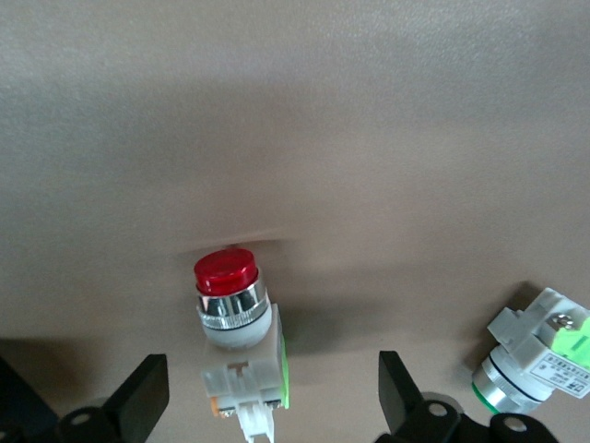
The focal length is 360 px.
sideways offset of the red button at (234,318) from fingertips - 0.5 in left
